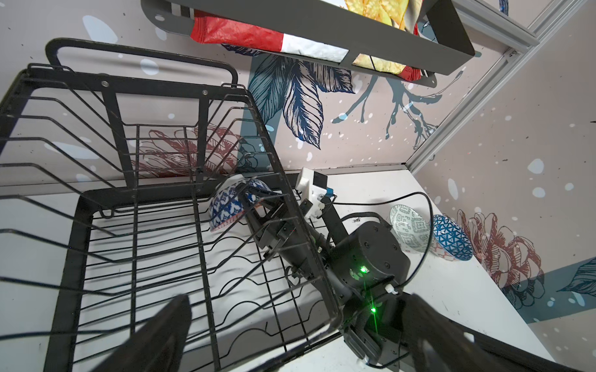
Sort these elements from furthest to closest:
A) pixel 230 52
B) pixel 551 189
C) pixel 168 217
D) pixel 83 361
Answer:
pixel 551 189 > pixel 168 217 > pixel 230 52 > pixel 83 361

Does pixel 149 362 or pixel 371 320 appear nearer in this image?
pixel 149 362

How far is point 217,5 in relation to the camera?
165 millimetres

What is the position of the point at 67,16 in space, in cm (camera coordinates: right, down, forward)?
(-27.5, -18.9, 25.2)

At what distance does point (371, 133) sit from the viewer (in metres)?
0.64

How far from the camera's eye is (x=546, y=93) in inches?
20.69

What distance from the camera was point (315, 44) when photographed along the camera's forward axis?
22.0 cm

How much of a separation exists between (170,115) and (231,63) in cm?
13.9

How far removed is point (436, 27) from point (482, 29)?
0.17m

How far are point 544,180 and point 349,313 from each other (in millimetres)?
624

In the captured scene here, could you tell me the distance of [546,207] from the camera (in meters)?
0.55

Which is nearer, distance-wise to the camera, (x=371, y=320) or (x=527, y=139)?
(x=371, y=320)

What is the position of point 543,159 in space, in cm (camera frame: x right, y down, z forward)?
(60.0, -6.1, 54.1)

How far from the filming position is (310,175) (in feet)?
1.19

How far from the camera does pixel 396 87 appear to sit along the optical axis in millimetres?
539

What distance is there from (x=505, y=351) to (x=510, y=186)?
55.7 centimetres

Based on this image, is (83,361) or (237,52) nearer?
(83,361)

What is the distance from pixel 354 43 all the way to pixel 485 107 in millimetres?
633

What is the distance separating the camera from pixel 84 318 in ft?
0.90

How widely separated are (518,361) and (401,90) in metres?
0.51

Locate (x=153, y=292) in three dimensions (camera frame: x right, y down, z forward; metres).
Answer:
(-0.206, 0.142, 0.317)

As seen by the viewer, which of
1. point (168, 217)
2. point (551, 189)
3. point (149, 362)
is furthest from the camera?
point (551, 189)

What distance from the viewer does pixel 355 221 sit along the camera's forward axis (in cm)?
55.8
